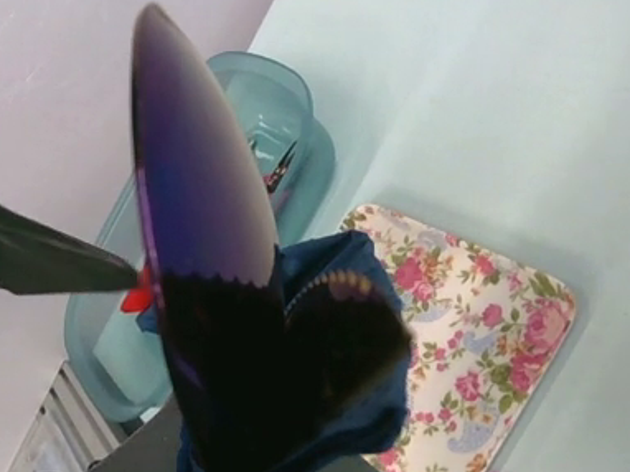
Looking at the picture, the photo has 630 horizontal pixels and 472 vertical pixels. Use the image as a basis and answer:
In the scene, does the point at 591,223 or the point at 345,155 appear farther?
the point at 345,155

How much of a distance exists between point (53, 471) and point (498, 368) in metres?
0.578

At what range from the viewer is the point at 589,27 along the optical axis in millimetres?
487

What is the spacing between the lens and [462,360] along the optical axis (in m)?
0.445

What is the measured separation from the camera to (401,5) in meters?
0.632

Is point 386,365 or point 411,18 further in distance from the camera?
point 411,18

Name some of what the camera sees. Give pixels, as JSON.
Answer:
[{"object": "spoon bowl", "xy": [195, 197]}]

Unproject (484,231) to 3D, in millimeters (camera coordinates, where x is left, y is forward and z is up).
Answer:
(-119, 479, 2)

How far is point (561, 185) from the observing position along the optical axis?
1.488 feet

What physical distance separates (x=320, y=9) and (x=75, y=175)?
0.338 m

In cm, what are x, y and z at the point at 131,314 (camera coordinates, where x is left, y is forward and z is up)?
(21.3, 72.4, -9.1)

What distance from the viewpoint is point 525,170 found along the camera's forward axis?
47.6cm

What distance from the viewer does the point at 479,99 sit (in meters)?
0.528

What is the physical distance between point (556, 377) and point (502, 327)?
0.048 m

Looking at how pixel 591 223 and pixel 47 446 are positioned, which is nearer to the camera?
pixel 591 223

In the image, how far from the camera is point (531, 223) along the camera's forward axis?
0.455 m

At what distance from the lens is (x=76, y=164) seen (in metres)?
0.753

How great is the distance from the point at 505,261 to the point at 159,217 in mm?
397
